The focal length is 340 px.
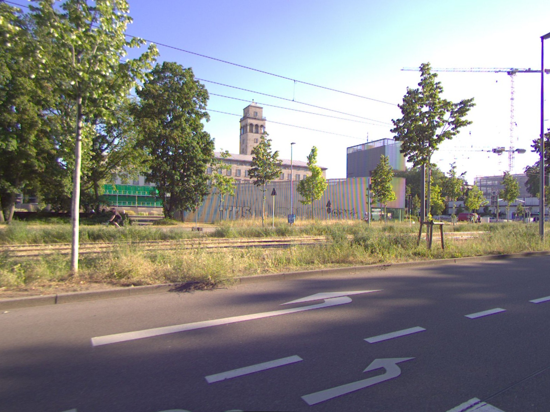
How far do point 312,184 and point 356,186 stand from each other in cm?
1363

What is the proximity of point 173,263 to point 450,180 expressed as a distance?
31788 millimetres

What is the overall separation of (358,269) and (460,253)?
4.43 meters

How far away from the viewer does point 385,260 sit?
8.63 m

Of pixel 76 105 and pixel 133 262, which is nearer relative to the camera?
pixel 76 105

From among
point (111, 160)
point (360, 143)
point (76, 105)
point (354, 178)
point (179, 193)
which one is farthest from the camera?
point (360, 143)

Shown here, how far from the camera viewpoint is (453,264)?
906 cm

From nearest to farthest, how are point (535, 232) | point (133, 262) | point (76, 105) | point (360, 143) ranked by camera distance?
1. point (76, 105)
2. point (133, 262)
3. point (535, 232)
4. point (360, 143)

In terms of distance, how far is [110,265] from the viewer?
6272 mm

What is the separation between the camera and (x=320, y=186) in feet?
133

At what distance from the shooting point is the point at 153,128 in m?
30.6

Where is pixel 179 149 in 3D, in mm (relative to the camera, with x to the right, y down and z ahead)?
(-10407, -5947, 36462)

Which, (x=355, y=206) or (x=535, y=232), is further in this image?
(x=355, y=206)

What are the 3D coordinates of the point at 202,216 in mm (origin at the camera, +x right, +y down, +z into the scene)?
(-8940, 1290, 41219)

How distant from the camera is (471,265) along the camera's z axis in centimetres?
901

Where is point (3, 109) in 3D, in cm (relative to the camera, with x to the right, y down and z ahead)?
(-2062, -708, 2495)

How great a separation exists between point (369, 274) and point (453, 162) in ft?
95.3

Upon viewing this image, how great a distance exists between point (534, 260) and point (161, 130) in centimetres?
2770

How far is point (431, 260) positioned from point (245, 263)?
5.43 m

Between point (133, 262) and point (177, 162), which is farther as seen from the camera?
point (177, 162)

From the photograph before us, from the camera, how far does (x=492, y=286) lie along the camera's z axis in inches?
265

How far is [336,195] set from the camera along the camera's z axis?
168 feet

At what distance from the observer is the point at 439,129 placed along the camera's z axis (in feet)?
37.4
